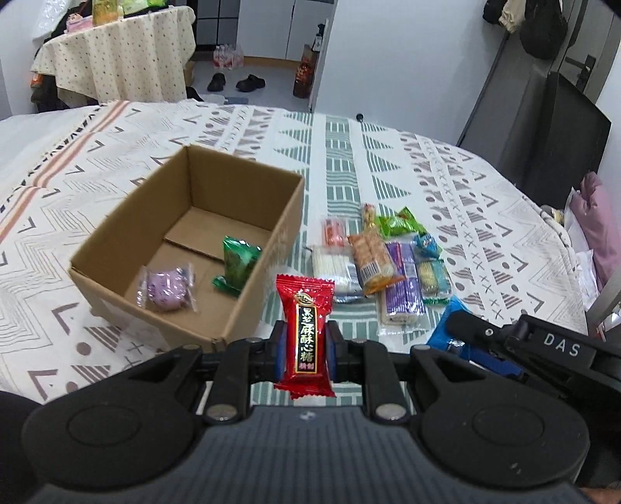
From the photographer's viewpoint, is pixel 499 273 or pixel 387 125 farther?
pixel 387 125

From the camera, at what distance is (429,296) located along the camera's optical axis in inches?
12.74

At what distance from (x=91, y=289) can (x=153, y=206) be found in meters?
0.128

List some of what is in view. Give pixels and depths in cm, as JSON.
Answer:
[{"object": "bench", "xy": [116, 163], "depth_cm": 42.2}, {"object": "open brown cardboard box", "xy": [271, 248], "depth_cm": 22.7}]

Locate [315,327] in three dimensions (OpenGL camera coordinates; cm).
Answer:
(0.4, -3.2, -13.1)

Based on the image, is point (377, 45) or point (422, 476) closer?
point (422, 476)

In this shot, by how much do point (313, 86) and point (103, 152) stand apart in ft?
4.745

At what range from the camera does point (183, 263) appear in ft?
0.997

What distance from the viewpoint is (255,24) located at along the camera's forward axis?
6.179ft

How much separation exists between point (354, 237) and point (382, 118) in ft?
4.604

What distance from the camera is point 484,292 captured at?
0.355 m

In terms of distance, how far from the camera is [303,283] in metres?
0.145

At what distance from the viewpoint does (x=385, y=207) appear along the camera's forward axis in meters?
0.435

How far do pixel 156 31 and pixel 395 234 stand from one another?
89.4cm

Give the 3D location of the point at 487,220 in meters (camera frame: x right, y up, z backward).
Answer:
(0.342, 0.071, -0.464)

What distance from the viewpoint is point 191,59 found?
2174 mm

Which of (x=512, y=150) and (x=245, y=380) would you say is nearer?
(x=245, y=380)

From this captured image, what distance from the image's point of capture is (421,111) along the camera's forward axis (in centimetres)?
139.8
